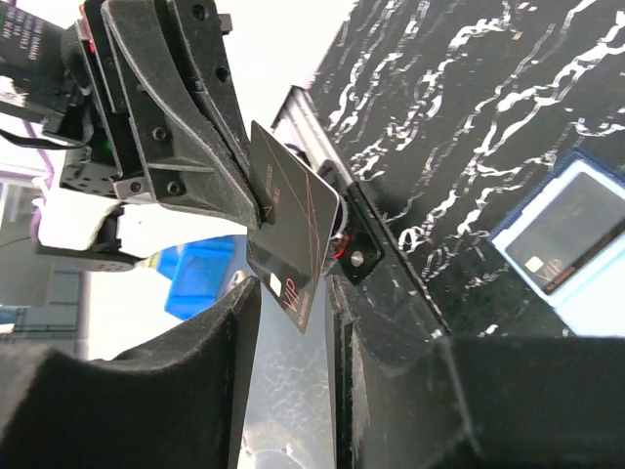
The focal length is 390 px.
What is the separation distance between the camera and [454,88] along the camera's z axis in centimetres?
41.2

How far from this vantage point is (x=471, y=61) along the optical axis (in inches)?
15.64

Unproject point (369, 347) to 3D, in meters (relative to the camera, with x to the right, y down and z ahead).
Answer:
(0.011, 0.021, 0.075)

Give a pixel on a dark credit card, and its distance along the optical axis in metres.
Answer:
(288,220), 0.152 metres

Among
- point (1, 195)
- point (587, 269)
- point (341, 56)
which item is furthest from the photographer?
point (1, 195)

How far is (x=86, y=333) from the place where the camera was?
2.185 metres

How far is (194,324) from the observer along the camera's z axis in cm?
9.2

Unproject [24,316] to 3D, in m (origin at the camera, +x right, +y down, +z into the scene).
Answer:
(-1.569, 0.424, 2.067)

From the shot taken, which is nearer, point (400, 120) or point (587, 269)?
point (587, 269)

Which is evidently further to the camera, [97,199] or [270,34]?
[270,34]

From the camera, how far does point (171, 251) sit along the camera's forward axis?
0.935 metres

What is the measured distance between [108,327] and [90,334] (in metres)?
0.206

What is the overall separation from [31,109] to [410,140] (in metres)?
0.366

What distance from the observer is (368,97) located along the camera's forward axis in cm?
53.0

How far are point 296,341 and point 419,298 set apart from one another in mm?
238

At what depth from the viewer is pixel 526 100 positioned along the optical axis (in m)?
0.343

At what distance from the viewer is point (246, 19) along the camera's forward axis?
0.592m

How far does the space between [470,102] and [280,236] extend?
32.2 centimetres
